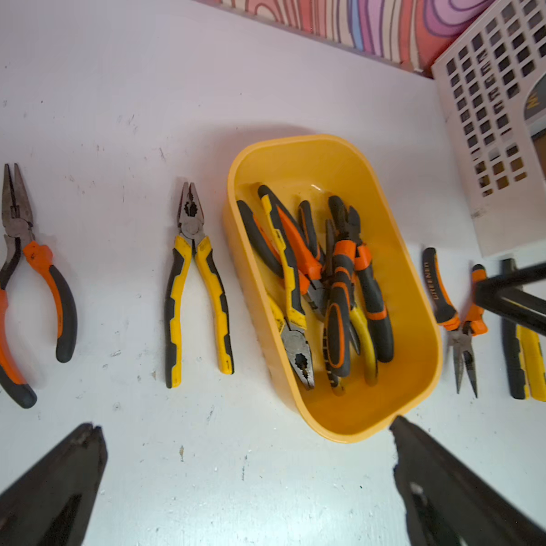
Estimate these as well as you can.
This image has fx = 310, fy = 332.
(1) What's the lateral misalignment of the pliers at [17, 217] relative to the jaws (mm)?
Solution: Left: 183 mm.
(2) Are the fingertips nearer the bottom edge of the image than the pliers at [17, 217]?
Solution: Yes.
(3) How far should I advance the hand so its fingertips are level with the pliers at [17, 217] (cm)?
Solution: Around 17.4 cm.
